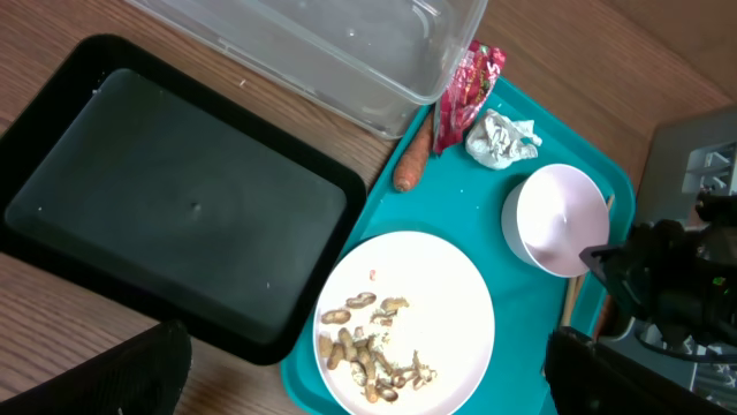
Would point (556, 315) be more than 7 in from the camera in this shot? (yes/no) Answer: yes
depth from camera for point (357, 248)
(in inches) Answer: Close to 14.1 in.
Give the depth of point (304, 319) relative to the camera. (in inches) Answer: Estimated at 13.5 in.
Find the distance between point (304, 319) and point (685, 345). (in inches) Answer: It comes to 14.7 in.
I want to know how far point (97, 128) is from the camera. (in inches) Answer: About 12.9 in from the camera.
